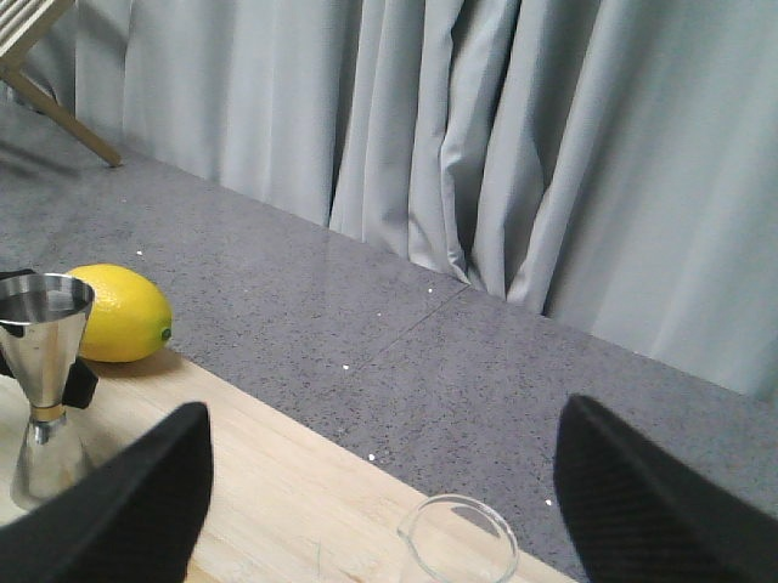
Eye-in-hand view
Question: From the TCP, which is closer: the lemon or the wooden board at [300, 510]?
A: the lemon B: the wooden board
Answer: B: the wooden board

Question: So is the jigger left of the fingers, or right of them?
A: left B: right
Answer: A: left

